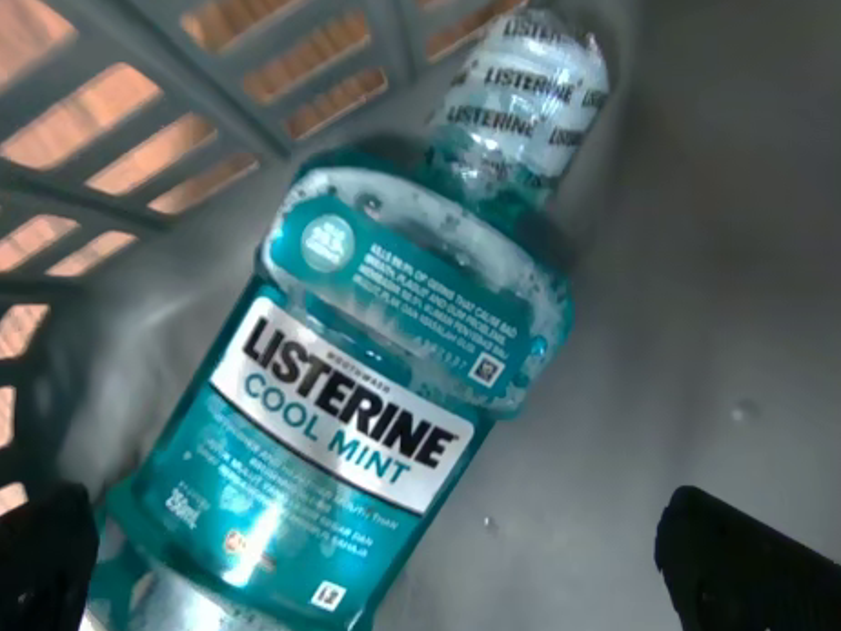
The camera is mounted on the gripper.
Sideways adjustment for the blue mouthwash bottle located at <397, 324> (millimetres)? 6 millimetres right
Along the line the hand is pointing, how far ahead of the fingertips does the blue mouthwash bottle located at <397, 324> lie (millimetres)? 39 millimetres
